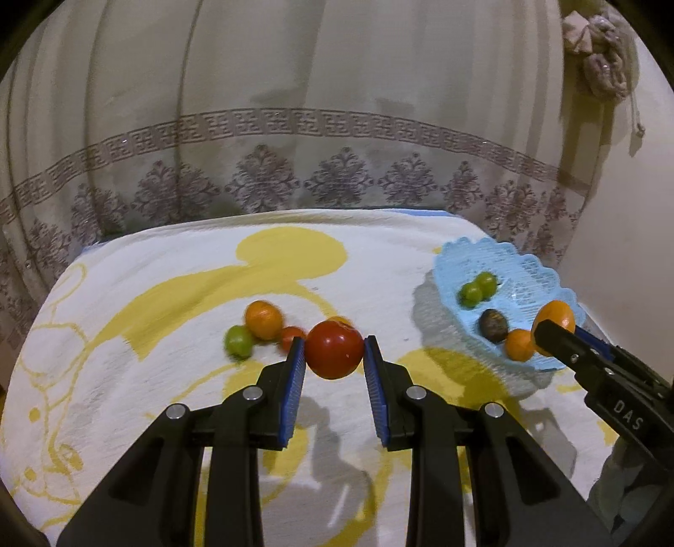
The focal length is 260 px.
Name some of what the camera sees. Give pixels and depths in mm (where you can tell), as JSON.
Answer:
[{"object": "green fruit", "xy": [239, 342], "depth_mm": 211}, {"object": "patterned curtain", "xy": [295, 126], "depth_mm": 392}, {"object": "basket", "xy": [527, 274], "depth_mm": 297}, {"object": "small red tomato", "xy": [291, 335]}]

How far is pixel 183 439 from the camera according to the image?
0.054 m

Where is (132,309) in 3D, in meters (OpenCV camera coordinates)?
(-0.227, 0.036, 0.226)

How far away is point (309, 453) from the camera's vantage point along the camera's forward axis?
0.526 feet

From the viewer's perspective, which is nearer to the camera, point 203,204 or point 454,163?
point 203,204

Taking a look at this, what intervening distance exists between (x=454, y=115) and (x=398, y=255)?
0.359 m

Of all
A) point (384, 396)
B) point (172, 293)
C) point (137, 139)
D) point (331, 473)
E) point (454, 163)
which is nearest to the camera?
point (384, 396)

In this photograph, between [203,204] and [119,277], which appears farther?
[203,204]

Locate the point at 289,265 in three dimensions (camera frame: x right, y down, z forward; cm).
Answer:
(-5.7, -1.5, 32.8)

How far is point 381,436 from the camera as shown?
0.071 meters

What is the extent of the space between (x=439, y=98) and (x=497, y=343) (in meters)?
0.467

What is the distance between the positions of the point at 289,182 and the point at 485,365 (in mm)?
434

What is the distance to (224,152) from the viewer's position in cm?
37.5

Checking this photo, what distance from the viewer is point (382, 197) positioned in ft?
1.781

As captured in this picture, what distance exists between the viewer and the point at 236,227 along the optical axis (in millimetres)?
394

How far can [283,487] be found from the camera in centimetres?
13.6

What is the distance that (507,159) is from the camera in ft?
1.435

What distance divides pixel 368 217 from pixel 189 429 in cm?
40.7
